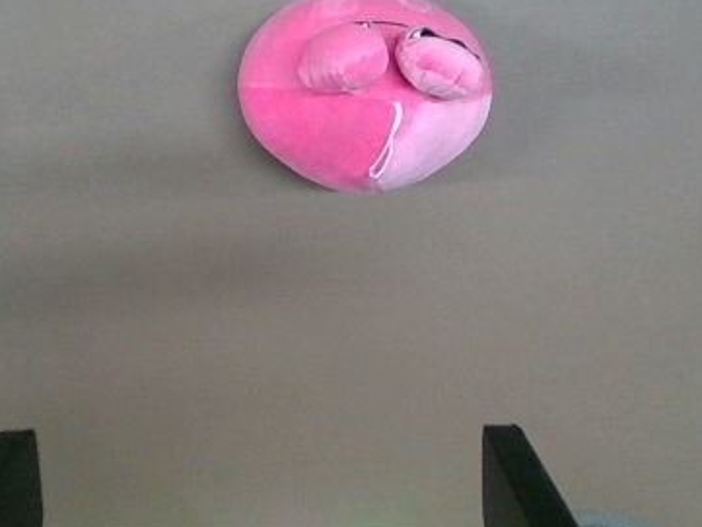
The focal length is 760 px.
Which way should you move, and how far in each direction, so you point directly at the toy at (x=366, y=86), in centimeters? 4.9 centimetres right and 7.4 centimetres up should do it.
